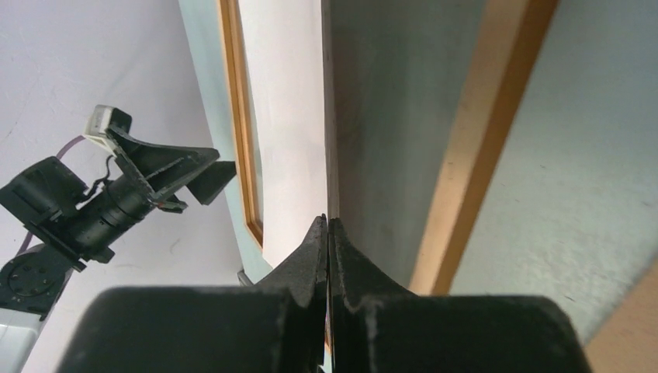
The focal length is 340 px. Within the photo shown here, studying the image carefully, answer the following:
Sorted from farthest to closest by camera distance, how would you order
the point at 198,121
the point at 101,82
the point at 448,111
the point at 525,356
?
1. the point at 198,121
2. the point at 101,82
3. the point at 448,111
4. the point at 525,356

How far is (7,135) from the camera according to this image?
542 mm

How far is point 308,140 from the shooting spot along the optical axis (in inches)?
11.55

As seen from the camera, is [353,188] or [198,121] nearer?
[353,188]

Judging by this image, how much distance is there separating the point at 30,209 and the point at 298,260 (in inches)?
16.89

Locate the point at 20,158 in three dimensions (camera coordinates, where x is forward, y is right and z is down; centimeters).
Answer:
(55.6, -52.3, -4.8)

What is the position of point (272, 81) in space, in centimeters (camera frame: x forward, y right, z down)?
(32.6, -5.8, -10.3)

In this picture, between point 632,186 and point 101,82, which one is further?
point 101,82

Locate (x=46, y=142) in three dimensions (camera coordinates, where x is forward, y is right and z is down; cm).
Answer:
(57.0, -49.1, -7.6)

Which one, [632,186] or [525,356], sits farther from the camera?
[632,186]

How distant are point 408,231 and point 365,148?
0.206 ft

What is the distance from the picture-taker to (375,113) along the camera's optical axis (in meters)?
0.213

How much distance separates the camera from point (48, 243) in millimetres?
370

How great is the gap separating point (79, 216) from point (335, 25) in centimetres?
37.2

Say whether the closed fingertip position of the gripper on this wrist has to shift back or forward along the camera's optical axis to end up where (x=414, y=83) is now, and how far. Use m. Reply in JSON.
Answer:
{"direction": "forward", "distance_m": 0.029}

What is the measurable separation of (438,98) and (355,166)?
0.093 metres

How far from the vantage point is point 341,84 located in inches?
9.23

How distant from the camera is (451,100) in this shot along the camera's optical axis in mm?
161

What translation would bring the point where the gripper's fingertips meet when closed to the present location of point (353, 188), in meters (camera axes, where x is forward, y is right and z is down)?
(0.110, 0.018, -0.016)

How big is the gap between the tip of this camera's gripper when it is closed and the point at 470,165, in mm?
69

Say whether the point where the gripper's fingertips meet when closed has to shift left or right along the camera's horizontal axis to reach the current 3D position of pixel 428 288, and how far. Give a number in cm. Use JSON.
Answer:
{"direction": "right", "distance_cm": 5.8}

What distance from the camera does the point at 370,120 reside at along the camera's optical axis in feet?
0.719

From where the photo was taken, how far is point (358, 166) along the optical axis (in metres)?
0.246

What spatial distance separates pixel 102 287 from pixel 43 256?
0.343 m

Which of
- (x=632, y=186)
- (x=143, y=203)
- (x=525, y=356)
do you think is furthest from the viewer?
(x=143, y=203)

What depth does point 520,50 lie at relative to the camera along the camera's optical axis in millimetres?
121

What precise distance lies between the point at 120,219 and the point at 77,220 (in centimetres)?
4.6
